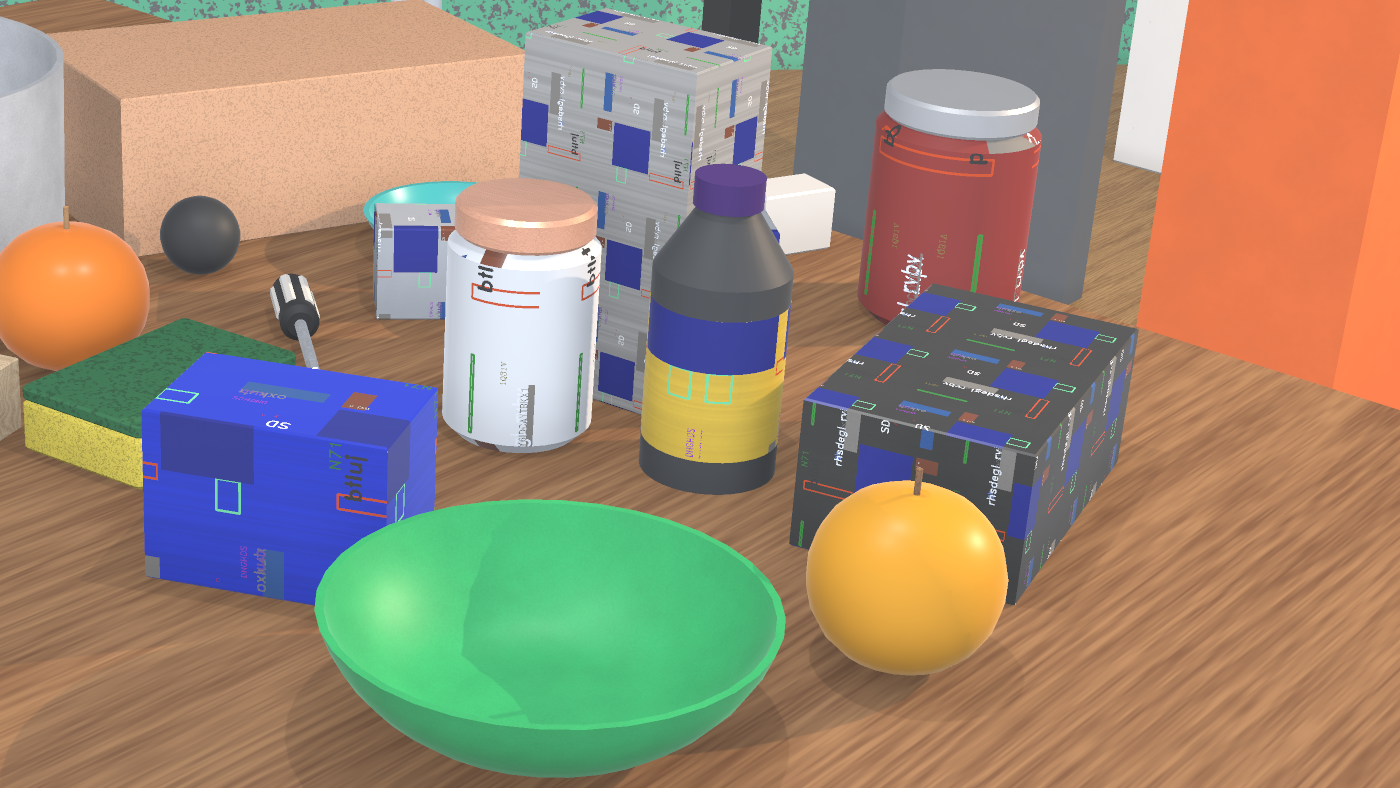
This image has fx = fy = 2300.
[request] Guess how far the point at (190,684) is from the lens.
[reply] 0.812 m
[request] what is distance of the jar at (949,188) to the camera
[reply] 1.129 m
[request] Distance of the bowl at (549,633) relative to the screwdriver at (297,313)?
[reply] 0.304 m
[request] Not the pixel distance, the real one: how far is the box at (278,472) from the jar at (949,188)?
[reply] 0.415 m
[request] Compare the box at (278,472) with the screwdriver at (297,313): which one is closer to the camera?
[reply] the box
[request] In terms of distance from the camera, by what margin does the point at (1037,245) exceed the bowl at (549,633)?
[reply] 2.293 m
